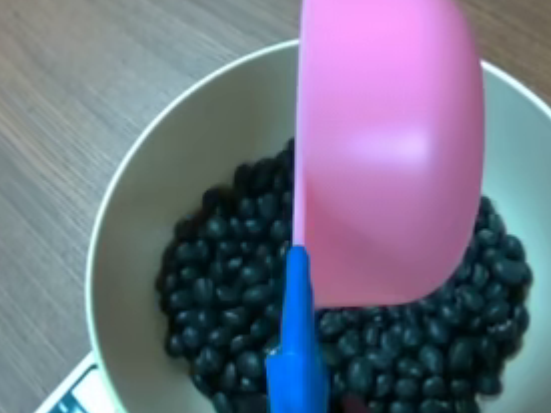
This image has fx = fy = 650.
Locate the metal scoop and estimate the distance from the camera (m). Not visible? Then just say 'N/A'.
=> N/A
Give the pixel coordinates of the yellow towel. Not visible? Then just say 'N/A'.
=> N/A
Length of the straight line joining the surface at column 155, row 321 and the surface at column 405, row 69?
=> about 0.165 meters
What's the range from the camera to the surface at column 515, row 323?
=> about 0.234 meters
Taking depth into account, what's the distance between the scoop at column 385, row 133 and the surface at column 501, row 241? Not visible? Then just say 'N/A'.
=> about 0.157 meters
